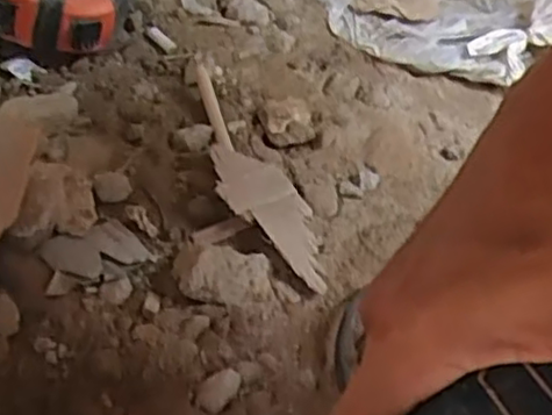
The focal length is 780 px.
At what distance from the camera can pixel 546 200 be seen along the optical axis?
0.795 feet

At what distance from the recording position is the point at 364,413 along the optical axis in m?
0.246

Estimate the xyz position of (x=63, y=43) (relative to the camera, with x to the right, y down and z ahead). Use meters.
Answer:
(-0.144, -0.111, 0.526)

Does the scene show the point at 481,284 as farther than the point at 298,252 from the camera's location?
No

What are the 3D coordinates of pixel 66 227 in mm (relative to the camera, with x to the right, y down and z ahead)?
(-121, 11, 446)

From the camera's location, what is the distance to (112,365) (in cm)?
40.0

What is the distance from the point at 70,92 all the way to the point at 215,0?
0.537ft

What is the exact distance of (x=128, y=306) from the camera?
0.427 metres

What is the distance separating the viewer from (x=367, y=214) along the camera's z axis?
20.31 inches

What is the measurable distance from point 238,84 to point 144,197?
0.436 feet

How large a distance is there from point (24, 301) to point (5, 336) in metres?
0.022

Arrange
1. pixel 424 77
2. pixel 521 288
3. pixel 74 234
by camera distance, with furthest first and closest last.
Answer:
pixel 424 77 > pixel 74 234 > pixel 521 288

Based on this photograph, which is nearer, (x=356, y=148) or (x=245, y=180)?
(x=245, y=180)

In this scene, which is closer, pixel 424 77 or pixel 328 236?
pixel 328 236

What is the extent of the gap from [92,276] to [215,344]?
78mm

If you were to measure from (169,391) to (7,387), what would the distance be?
81 mm

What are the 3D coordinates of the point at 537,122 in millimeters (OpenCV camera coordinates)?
(84, -27, 258)

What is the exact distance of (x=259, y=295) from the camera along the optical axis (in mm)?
455

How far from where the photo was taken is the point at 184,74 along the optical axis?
0.568 m

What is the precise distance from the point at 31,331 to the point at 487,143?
250 mm

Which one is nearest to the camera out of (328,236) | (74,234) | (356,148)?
(74,234)

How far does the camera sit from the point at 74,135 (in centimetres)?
50.5

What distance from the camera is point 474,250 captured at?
0.245 metres
